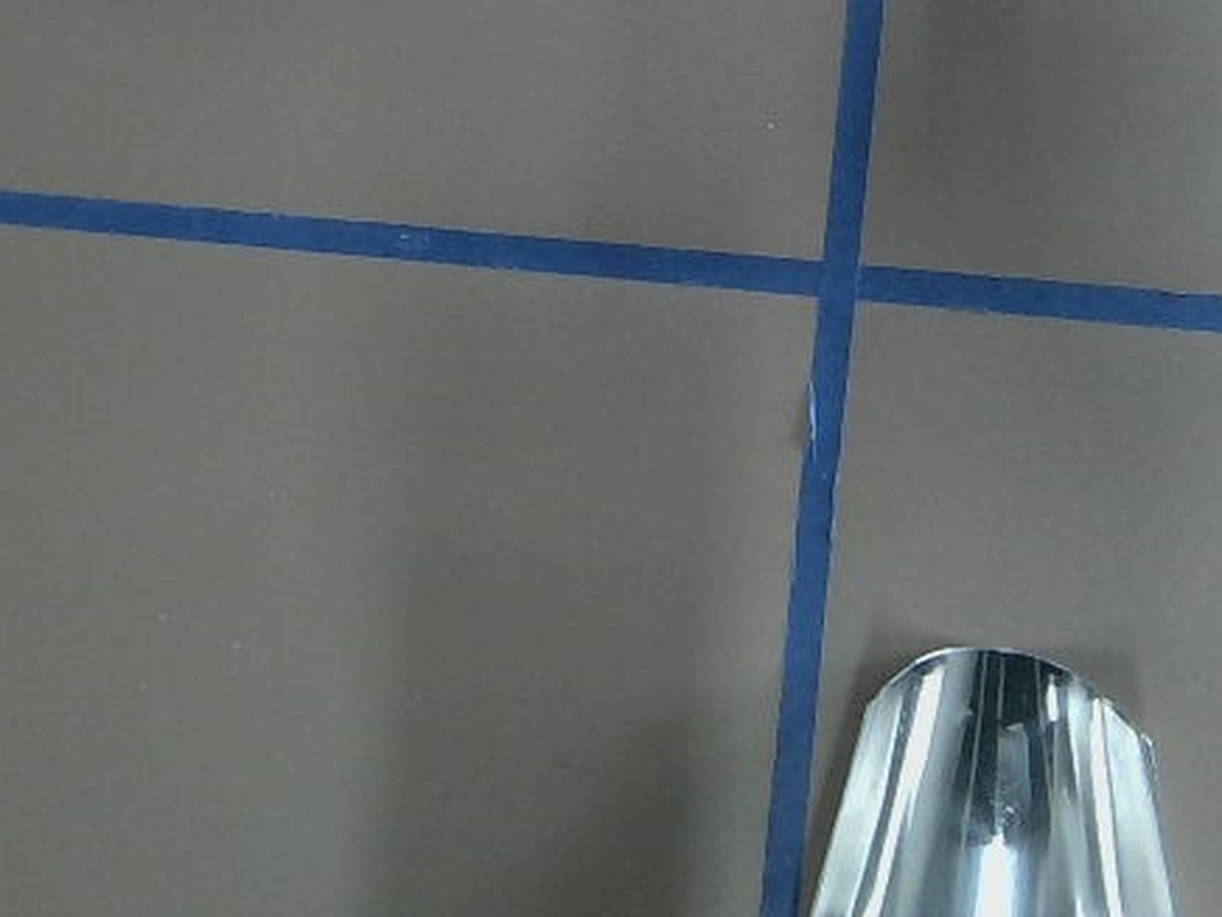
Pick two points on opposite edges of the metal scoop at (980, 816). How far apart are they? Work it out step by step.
Physical size ≈ 8.2 cm
Endpoints: (833, 816), (1158, 816)
Size in the image = 1158 - 833 = 325 px
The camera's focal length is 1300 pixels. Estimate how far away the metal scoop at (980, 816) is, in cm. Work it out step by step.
Depth = focal length * physical size / size in the image = 1300 * 8.2 / 325 = 32.8 cm
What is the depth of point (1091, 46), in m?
0.353
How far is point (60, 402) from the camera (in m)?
0.374
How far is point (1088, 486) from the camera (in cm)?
34.5
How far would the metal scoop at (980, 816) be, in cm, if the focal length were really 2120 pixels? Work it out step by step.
Depth = focal length * physical size / size in the image = 2120 * 8.2 / 325 = 53.5 cm
